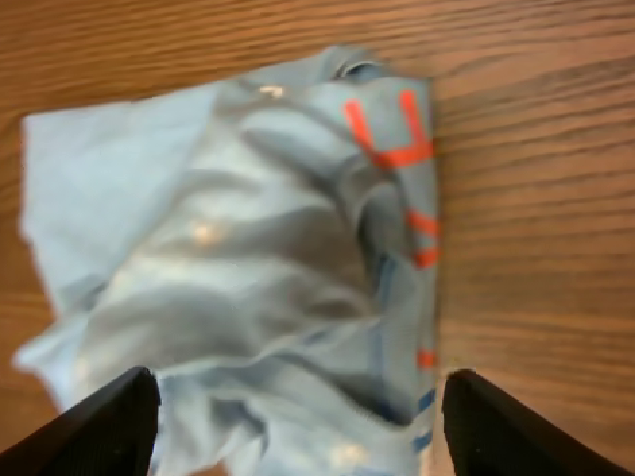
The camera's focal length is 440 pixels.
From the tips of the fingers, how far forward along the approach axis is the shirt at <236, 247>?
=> 92 millimetres along the approach axis.
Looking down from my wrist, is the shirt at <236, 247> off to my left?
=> Yep
